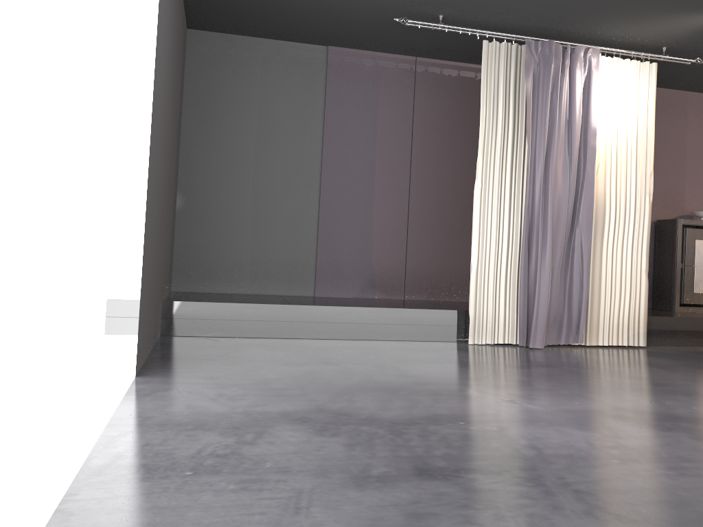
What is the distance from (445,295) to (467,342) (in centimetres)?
108

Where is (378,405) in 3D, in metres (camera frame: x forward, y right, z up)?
(3.19, 0.14, -0.91)

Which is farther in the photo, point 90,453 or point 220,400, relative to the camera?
point 220,400

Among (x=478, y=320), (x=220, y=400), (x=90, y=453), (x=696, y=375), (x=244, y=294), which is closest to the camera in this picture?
(x=90, y=453)

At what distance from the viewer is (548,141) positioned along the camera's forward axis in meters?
5.67

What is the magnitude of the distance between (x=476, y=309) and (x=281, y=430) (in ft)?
10.9

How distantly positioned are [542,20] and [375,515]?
4943 mm

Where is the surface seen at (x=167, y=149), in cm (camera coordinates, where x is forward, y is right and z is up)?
(484, -146, 67)

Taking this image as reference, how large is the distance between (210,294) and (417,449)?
12.8 feet

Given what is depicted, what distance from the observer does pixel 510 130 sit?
226 inches

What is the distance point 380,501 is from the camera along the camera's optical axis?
197 centimetres

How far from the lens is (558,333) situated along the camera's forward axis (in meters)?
5.76

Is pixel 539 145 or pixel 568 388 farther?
pixel 539 145

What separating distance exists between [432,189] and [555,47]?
1.94 metres

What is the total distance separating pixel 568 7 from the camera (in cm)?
525

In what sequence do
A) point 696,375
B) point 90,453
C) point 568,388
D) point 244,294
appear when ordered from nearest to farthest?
point 90,453
point 568,388
point 696,375
point 244,294

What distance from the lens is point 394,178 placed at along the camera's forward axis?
21.9 ft

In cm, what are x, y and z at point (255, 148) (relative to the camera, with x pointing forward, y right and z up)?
(638, -101, 89)

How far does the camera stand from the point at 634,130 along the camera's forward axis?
602cm

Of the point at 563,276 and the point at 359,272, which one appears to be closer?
the point at 563,276

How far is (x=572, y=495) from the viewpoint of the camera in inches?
82.6

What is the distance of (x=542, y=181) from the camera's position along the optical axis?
561 cm

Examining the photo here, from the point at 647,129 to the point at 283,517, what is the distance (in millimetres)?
5609
